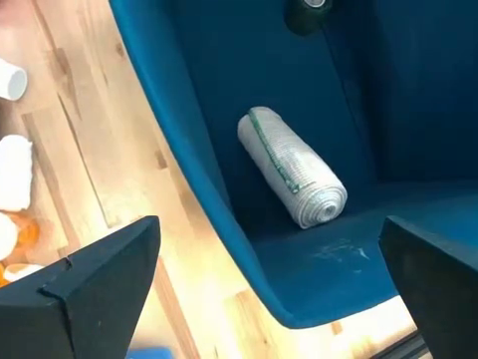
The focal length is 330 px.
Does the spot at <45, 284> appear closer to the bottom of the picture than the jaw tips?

yes

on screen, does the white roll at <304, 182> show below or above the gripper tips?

above

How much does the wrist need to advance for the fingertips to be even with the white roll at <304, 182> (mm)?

174mm

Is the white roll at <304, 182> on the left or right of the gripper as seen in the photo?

right

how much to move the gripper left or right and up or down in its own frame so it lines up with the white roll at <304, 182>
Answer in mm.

39mm right, 49mm down

